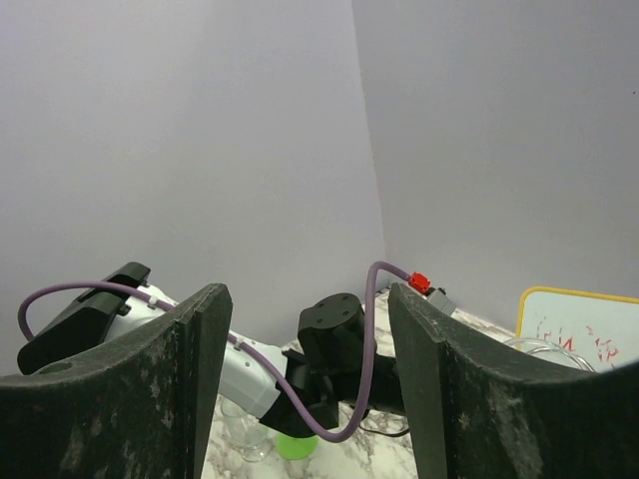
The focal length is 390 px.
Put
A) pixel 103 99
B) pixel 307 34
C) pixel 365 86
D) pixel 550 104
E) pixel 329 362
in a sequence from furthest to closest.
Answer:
pixel 365 86
pixel 307 34
pixel 103 99
pixel 550 104
pixel 329 362

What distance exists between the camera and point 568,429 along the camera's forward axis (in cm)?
4.4

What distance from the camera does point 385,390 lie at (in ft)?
1.24

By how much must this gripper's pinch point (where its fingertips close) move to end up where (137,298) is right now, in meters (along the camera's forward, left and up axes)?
(0.235, 0.177, -0.036)

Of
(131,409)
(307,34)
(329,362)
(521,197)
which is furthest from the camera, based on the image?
(307,34)

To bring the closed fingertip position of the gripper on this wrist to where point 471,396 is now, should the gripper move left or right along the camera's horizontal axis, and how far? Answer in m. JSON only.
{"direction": "right", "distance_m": 0.031}

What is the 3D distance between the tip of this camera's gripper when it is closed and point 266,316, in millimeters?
826

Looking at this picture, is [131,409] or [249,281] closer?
[131,409]

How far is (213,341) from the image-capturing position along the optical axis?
0.12m

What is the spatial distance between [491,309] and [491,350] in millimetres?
886

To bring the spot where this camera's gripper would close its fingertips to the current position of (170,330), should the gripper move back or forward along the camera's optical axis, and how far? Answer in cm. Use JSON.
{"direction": "back", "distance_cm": 5.2}

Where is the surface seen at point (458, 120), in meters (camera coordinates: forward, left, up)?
(0.764, -0.267, 0.240)

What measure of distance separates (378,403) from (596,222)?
19.55 inches

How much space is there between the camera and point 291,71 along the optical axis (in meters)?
0.84

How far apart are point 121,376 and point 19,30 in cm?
74.4

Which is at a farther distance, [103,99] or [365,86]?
[365,86]

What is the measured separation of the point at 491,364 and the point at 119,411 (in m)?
0.07

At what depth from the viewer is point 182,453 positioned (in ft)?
0.33

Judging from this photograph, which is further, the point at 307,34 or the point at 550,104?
the point at 307,34

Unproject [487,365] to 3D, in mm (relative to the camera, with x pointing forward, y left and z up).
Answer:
(71, -30, -23)

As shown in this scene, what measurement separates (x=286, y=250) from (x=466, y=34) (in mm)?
576

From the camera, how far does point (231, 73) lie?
770 millimetres

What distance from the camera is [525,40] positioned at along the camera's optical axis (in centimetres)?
60.7

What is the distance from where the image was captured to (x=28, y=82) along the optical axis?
1.967 ft

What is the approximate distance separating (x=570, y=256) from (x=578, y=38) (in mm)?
351

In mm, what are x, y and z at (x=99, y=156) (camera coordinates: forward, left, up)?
(675, 389, 150)

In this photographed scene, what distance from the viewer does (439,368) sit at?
8.2cm
